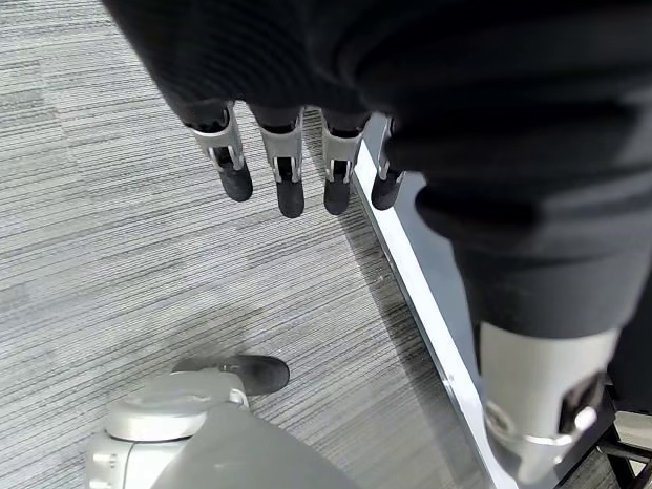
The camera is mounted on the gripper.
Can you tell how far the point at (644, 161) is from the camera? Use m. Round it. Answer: Looks like 0.04 m.
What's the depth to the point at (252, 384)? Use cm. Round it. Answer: About 50 cm from the camera.
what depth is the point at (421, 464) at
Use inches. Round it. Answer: About 21 in from the camera.
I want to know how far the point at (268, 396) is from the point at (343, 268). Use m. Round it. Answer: It's about 0.24 m.
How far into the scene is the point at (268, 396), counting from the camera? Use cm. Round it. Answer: Around 51 cm.
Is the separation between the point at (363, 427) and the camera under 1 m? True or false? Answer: True.
